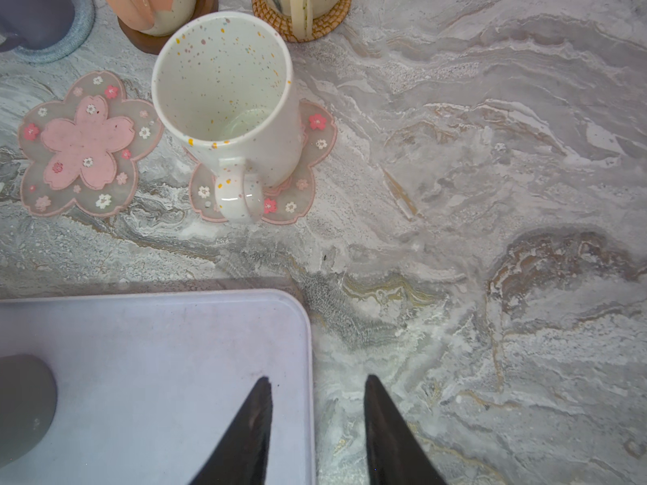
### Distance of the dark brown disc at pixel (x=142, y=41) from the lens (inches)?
11.1 in.

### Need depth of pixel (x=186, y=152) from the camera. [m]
0.266 m.

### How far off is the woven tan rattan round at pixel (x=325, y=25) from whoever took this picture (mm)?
278 mm.

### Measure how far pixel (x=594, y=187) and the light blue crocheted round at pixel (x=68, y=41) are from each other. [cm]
54.5 cm.

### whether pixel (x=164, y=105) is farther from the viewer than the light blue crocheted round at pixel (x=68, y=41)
No.

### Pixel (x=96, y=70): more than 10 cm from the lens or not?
Yes.

